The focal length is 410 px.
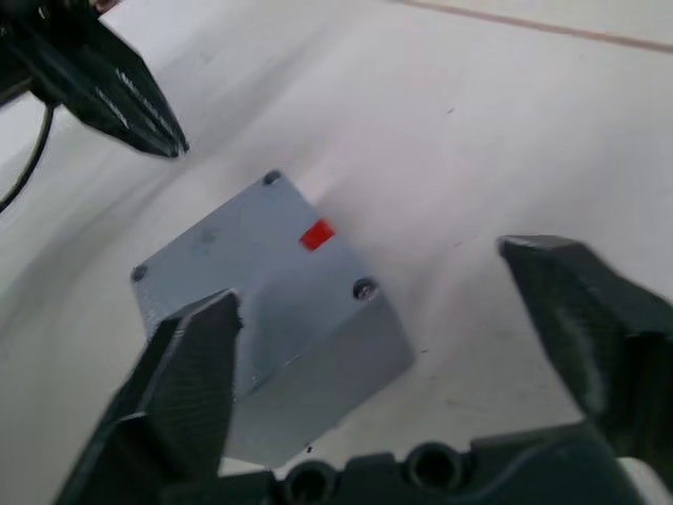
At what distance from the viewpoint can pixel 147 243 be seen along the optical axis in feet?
0.718

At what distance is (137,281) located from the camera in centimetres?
13.5

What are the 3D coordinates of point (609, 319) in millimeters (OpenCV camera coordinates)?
(44, 11, 66)

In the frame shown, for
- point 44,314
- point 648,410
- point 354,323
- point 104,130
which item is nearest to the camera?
point 648,410

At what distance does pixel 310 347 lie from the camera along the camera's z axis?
102 millimetres

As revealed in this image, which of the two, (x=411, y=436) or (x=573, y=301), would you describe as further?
(x=411, y=436)

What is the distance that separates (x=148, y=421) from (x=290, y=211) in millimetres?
83

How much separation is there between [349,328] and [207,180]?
0.164 meters

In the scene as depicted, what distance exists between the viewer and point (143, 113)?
0.143 meters

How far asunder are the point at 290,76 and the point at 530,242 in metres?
0.235

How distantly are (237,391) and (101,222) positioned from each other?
188 mm

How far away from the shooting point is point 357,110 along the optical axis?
24.3 cm

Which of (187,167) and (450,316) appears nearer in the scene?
(450,316)

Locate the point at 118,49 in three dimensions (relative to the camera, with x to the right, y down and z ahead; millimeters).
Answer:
(-78, -71, 144)

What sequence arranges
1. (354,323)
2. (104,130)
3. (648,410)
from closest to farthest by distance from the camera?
1. (648,410)
2. (354,323)
3. (104,130)

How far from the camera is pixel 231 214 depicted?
14.0 cm

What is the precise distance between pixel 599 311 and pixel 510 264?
0.126 ft

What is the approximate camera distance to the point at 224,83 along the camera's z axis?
11.64 inches

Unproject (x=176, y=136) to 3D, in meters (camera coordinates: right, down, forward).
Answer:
(-0.060, -0.042, 0.152)

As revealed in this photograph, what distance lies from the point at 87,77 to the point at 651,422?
0.575 ft

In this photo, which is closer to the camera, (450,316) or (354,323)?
(354,323)

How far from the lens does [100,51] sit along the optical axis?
0.142 m

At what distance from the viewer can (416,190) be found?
0.636 ft
